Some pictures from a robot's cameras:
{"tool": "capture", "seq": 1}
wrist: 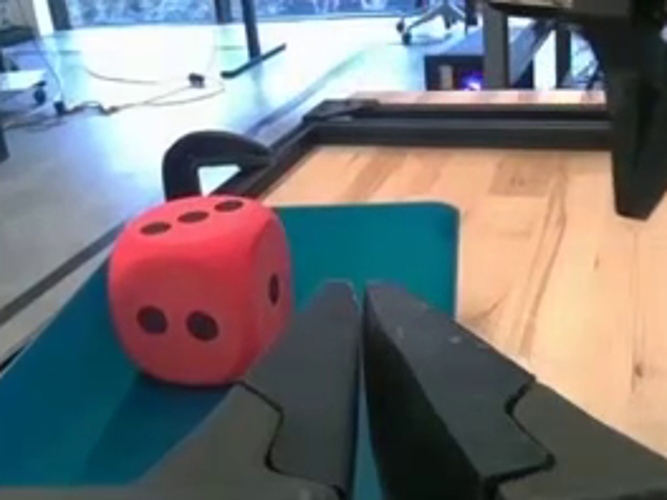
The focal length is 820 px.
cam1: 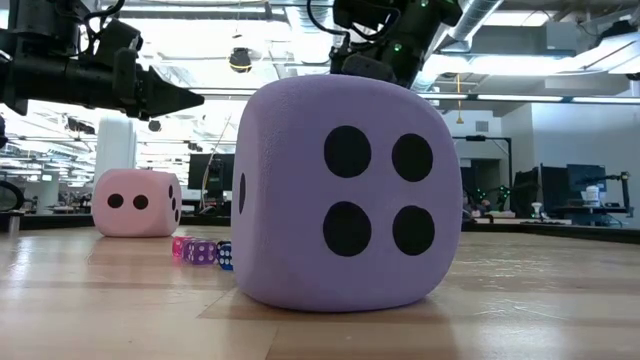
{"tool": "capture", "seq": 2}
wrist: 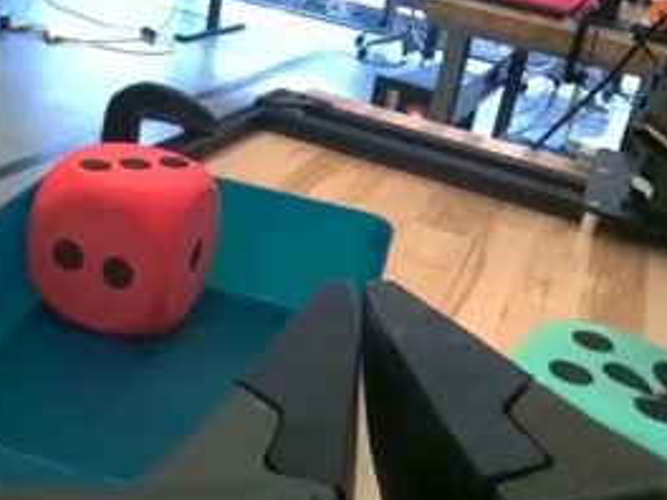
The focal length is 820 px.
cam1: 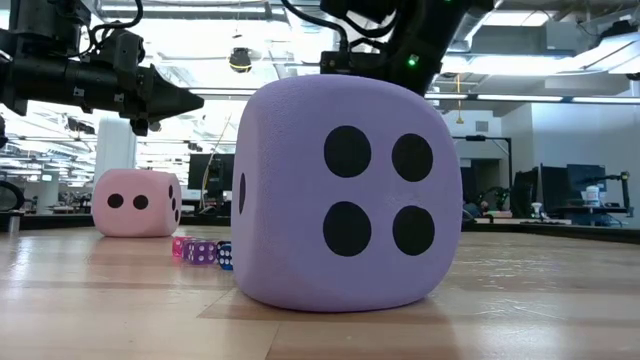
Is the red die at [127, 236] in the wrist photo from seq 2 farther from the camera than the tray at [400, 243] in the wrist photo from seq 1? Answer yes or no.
no

